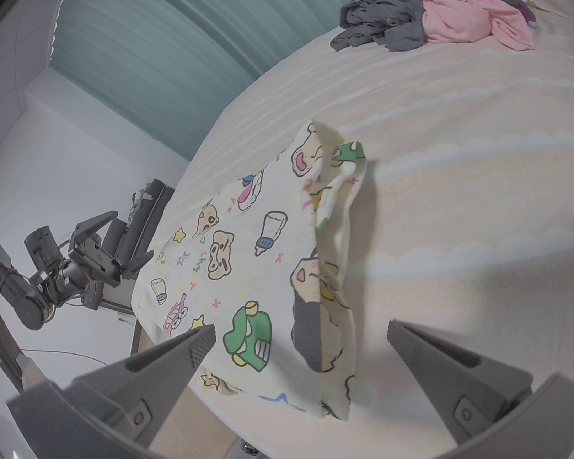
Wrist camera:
(1) Can you tell how far pixel column 384, row 296 is from the camera? Reply in plain English.
Solution: Maybe 94 mm.
(2) When you look at this picture and think about how far things are from the camera, which would you say is nearer, pixel column 153, row 160 or pixel column 335, row 282? Reply in plain English.
Solution: pixel column 335, row 282
(3) Find the distance between pixel column 251, row 112 and the camera. Reply in plain English.
Solution: It's about 535 mm away.
(4) In this photo, does pixel column 180, row 277 lie less than 250 mm from the point the shot was taken from? Write 1 for yes and 0 for no.
Solution: 1
(5) What's the distance to pixel column 388, row 92 from the camera position? Reply in plain English.
Solution: Pixel column 388, row 92 sits about 168 mm away.
